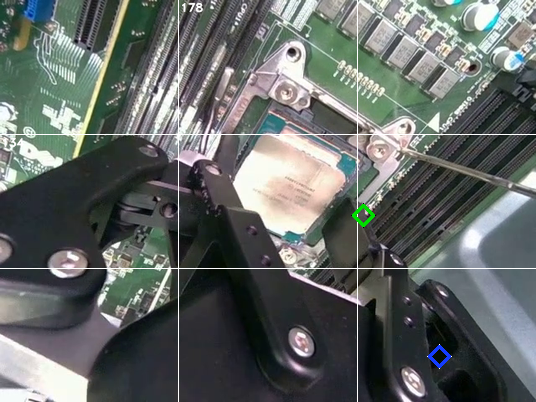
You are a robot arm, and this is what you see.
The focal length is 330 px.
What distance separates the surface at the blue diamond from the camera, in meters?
0.099 meters
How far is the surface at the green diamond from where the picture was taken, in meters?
0.142 meters
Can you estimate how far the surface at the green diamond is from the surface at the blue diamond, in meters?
0.060 meters
